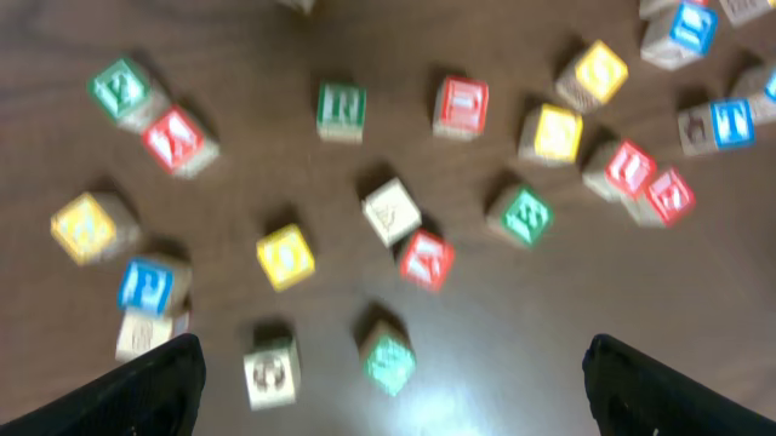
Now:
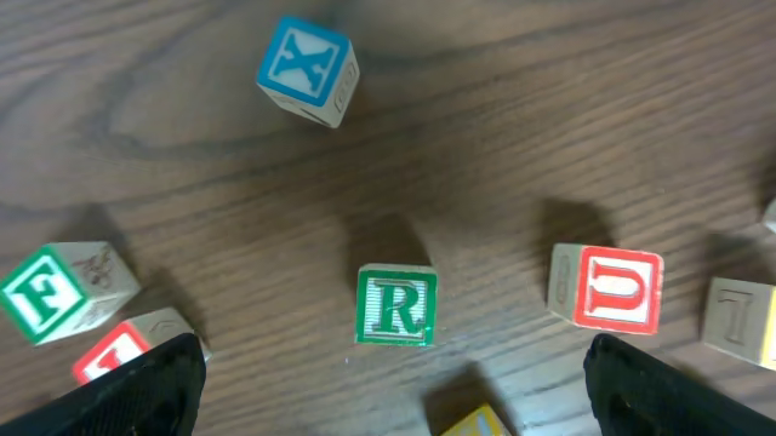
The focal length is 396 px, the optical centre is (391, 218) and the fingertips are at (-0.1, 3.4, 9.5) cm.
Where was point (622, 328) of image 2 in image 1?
[465, 129]
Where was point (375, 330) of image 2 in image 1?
[328, 119]
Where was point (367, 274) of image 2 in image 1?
[325, 85]
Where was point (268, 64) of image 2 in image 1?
out of view
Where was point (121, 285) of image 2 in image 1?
[163, 100]
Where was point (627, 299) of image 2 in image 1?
[468, 109]
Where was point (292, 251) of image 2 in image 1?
[277, 91]
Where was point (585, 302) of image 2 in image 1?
[446, 111]
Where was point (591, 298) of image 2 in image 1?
[449, 108]
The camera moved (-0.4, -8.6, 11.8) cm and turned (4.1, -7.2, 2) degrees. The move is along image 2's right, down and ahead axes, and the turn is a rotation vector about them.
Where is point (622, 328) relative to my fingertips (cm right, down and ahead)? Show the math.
In image 1: (465, 129)
Lens distortion: small
With the camera's turn undone = (465, 129) rotated by (-4.1, 7.2, -2) degrees = (514, 153)
Disparity in y = 153 − 328 = -175 px
Pixels from centre = 153 − 218 = -65 px
Depth = (focal length × move down − pixels from centre × move ahead) / disparity = (396 × (-8.6) − (-65) × 11.8) / (-175) = (-3405.6 − (-767)) / (-175) = -2638.6 / (-175) = 15.1 cm
Right of the camera = (x − centre x) × depth / focal length = (622 − 391) × 15.1 / 396 = 8.8 cm
Down from the camera = (y − centre y) × depth / focal length = (328 − 218) × 15.1 / 396 = 4.2 cm
Offset = (right, down, depth) − fingertips = (8.8, 4.2, 15.1) − (-0.1, 3.4, 9.5) = (8.9, 0.8, 5.6) cm
Between the fingers? no
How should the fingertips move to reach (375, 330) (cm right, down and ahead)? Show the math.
In image 1: (328, 119)
Lens distortion: small
With the camera's turn undone = (328, 119) rotated by (-4.1, 7.2, -2) degrees = (376, 151)
Disparity in y = 151 − 330 = -179 px
Pixels from centre = 151 − 218 = -67 px
Depth = (focal length × move down − pixels from centre × move ahead) / disparity = (396 × (-8.6) − (-67) × 11.8) / (-179) = (-3405.6 − (-790.6)) / (-179) = -2615 / (-179) = 14.6 cm
Right of the camera = (x − centre x) × depth / focal length = (375 − 391) × 14.6 / 396 = -0.6 cm
Down from the camera = (y − centre y) × depth / focal length = (330 − 218) × 14.6 / 396 = 4.1 cm
Offset = (right, down, depth) − fingertips = (-0.6, 4.1, 14.6) − (-0.1, 3.4, 9.5) = (-0.5, 0.7, 5.1) cm
Between the fingers? no
